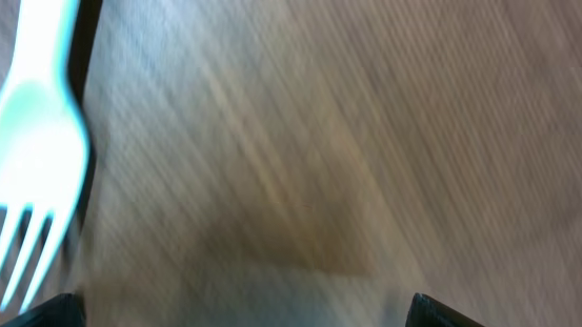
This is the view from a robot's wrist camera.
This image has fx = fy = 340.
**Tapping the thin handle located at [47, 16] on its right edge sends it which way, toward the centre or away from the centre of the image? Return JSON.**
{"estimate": "away from the centre"}

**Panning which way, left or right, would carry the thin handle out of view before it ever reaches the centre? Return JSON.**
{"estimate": "right"}

